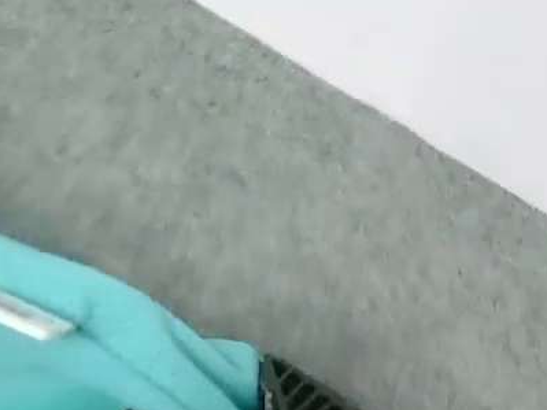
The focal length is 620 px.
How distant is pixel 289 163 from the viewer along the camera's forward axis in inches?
12.83

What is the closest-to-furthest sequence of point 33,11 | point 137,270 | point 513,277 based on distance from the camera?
point 137,270
point 33,11
point 513,277

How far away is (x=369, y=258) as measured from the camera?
0.318m

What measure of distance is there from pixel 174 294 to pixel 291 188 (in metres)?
0.089

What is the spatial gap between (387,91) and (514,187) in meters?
0.113

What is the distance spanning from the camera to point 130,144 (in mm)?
289

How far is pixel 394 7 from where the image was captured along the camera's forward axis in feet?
1.194

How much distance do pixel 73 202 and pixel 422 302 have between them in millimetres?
179

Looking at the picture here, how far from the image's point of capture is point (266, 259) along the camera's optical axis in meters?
0.290

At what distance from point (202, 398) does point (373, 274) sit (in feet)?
0.704

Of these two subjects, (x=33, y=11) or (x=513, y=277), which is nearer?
(x=33, y=11)

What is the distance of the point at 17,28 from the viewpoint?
0.292 meters

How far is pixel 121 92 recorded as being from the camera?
30.1cm

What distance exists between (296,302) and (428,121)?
0.177 metres

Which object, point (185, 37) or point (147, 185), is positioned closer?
point (147, 185)

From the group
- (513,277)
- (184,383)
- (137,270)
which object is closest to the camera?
(184,383)

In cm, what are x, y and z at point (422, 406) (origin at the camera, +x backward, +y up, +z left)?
(-28.8, -9.7, -7.2)

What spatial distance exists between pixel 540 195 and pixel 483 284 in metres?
0.110

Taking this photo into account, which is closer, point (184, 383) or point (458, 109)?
point (184, 383)

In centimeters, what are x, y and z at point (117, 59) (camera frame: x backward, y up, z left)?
(-30.9, 7.0, 7.6)

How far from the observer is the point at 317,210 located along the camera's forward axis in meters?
0.318

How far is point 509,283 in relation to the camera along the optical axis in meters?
0.354

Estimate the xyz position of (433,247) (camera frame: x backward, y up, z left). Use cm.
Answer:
(-34.2, -2.4, -9.0)
